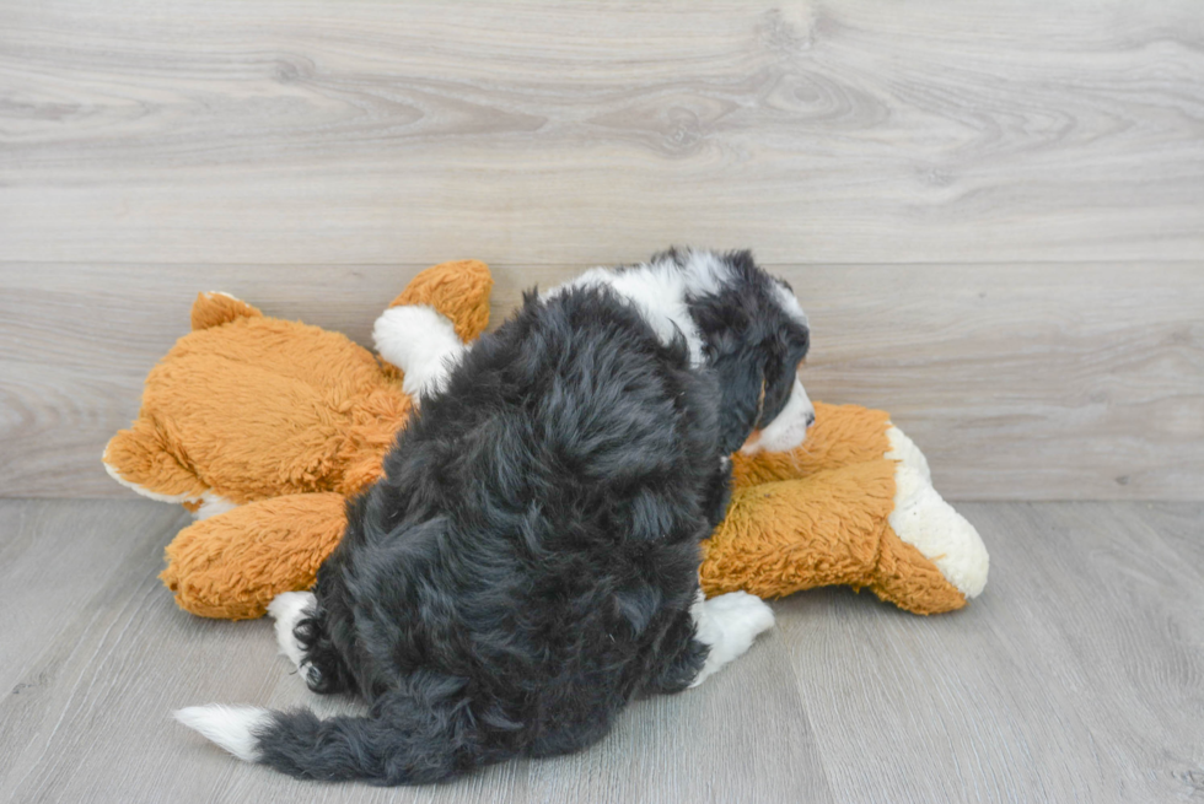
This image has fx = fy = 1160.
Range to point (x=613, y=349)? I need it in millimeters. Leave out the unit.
592
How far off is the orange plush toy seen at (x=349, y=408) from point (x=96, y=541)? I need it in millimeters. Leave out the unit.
210
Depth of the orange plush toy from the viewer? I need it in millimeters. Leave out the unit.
718
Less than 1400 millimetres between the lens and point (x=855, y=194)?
yes
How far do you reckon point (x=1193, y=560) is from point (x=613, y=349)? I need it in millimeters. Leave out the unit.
453
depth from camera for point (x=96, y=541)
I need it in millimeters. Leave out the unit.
776
